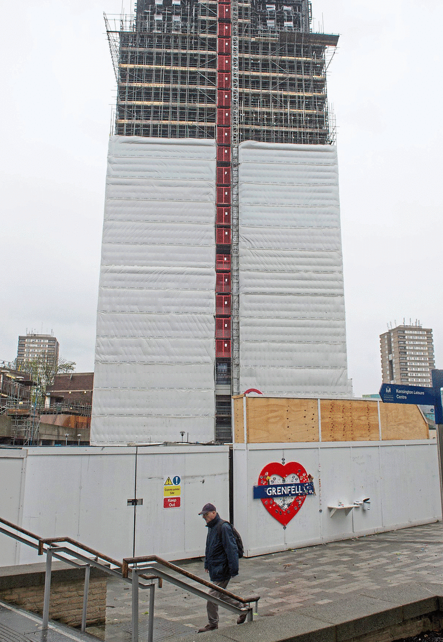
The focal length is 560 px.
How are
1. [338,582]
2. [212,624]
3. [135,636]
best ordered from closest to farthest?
[135,636]
[212,624]
[338,582]

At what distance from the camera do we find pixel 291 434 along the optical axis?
42.9 feet

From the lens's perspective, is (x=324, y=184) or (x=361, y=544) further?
(x=324, y=184)

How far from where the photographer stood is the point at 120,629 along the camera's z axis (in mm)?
7324

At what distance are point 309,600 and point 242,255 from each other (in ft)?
95.3

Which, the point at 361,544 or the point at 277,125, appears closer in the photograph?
the point at 361,544

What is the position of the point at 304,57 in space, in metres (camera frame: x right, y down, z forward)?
(6.52, -20.77, 43.07)

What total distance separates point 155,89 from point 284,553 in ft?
122

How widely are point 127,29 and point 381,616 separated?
4897 centimetres

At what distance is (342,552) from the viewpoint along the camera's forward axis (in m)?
11.9

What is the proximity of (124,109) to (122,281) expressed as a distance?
565 inches

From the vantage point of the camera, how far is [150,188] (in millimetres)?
36740

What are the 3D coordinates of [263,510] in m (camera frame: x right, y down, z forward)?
(0.92, 4.09, 12.16)

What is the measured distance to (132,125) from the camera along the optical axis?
40266 millimetres

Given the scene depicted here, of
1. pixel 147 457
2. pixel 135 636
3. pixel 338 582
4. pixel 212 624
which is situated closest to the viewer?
pixel 135 636

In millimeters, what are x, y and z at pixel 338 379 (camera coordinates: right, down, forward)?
(7531, 3724, 35617)

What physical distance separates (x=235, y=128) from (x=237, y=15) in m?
10.9

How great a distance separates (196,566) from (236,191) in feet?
103

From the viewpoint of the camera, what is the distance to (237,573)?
6648 mm

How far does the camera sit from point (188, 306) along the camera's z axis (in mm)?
35179

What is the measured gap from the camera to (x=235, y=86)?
41.1 meters

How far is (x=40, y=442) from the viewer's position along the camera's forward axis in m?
39.8
